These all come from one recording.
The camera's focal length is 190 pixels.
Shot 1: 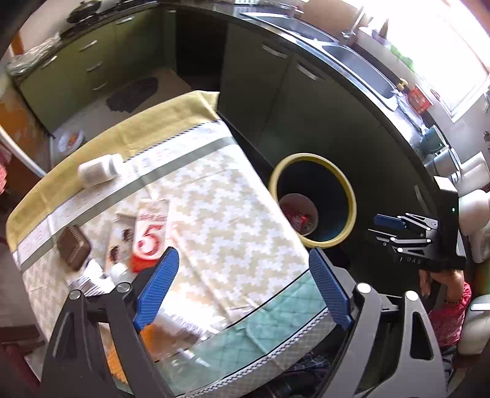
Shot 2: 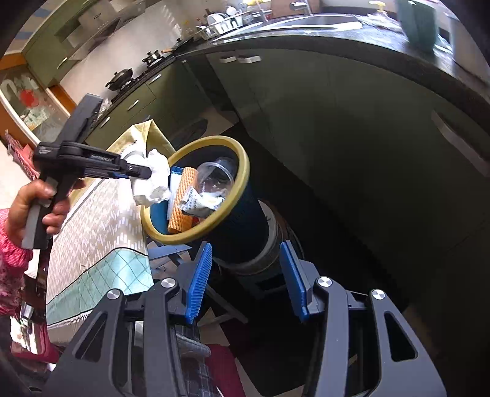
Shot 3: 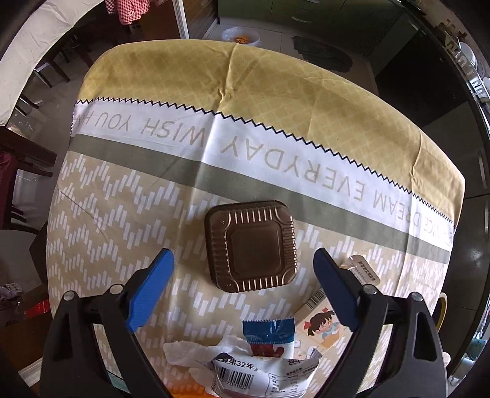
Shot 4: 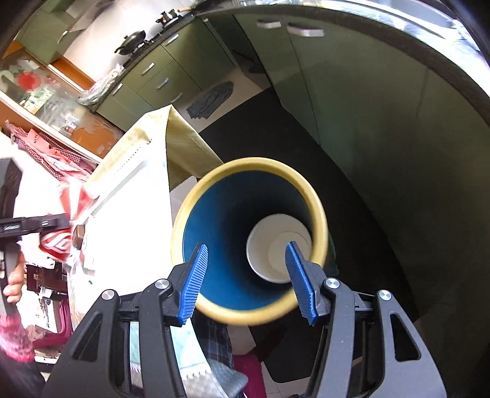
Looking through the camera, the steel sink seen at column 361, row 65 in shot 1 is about 24 inches away.
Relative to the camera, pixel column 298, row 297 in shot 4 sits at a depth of 3 inches.
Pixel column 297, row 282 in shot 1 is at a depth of 11 inches.
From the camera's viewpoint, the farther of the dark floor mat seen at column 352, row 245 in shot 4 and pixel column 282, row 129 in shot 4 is pixel column 282, row 129 in shot 4.
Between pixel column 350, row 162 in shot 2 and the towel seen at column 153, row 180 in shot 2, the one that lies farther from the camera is pixel column 350, row 162 in shot 2.
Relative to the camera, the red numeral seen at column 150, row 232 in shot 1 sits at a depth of 10 inches.
